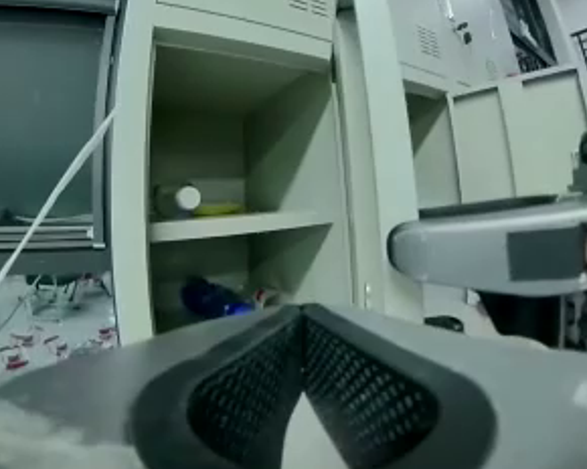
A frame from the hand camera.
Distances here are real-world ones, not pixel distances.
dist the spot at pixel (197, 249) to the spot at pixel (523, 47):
163 inches
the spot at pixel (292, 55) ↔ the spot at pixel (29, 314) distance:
52 inches
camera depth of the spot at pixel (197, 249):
27 inches
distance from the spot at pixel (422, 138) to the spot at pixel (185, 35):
21 inches
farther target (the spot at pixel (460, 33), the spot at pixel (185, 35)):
The spot at pixel (460, 33)
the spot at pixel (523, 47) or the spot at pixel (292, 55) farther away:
The spot at pixel (523, 47)
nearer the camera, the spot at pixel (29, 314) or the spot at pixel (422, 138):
The spot at pixel (422, 138)
